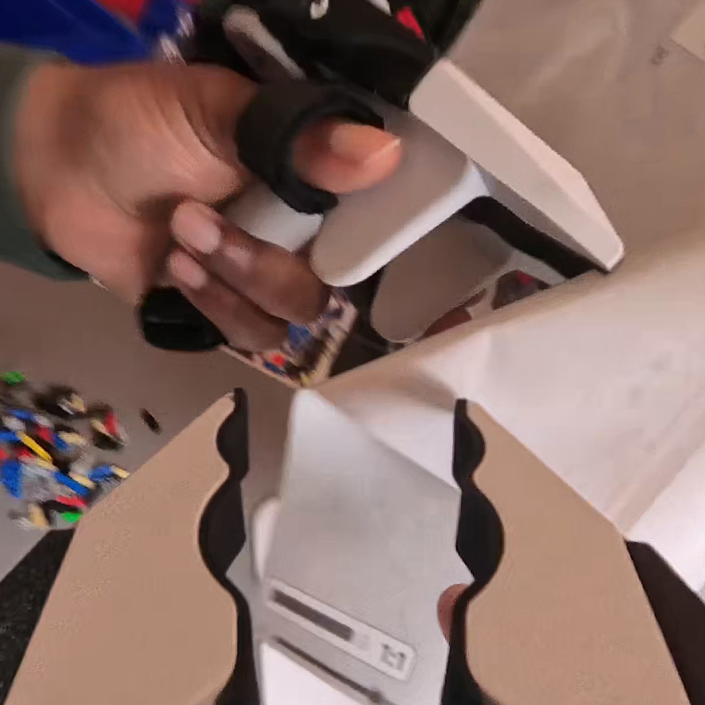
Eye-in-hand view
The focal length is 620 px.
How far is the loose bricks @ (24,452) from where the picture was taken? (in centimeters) Around 38.0 cm.
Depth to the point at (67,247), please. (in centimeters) About 23.2 cm from the camera.
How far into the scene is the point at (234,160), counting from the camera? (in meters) 0.204 m.
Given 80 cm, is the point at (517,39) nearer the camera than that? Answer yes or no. yes
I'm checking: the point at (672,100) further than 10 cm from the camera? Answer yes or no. yes
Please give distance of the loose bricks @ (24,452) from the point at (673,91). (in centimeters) 39.4 cm
